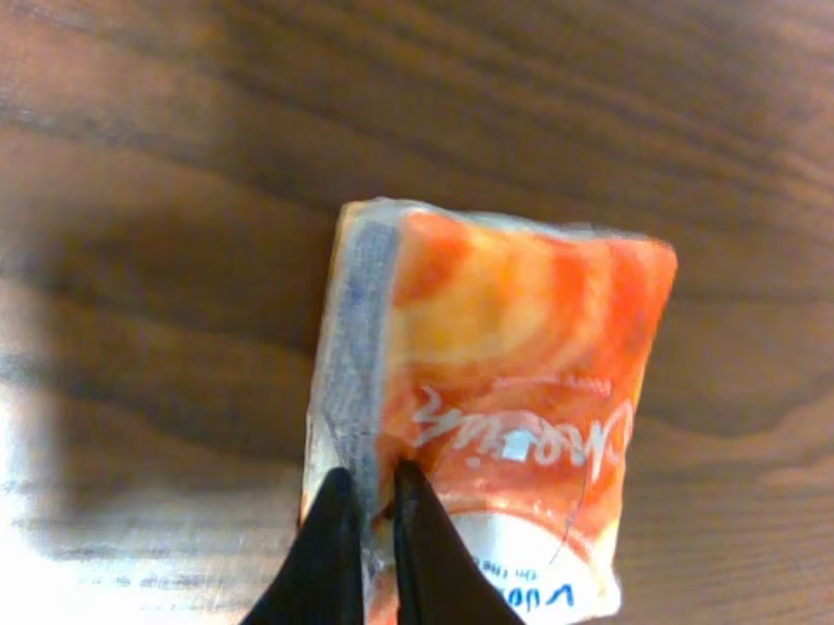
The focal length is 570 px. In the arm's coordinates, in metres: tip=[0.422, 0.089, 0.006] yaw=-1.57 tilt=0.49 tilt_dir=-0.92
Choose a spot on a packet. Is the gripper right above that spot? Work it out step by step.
Packet: at (492, 309)
Spot straight below the gripper: (330, 480)
Offset right in the picture ~ 0.022 m
Offset up in the picture ~ 0.035 m
Picture right, in the arm's axes = (cos(yaw), sin(yaw)) = (cos(-1.57), sin(-1.57)) = (0.001, -1.000)
Picture up, in the arm's axes = (-sin(yaw), cos(yaw)) = (1.000, 0.001)
Move = offset right * picture right + offset up * picture up = 0.022 * (0.001, -1.000) + 0.035 * (1.000, 0.001) = (0.035, -0.022) m
New position = tip + move = (0.422, 0.089) + (0.035, -0.022) = (0.457, 0.067) m
Length of the move = sqrt(0.035**2 + (-0.022)**2) = 0.041 m
Lined up (within 0.02 m)? 0.041 >= 0.02, so no
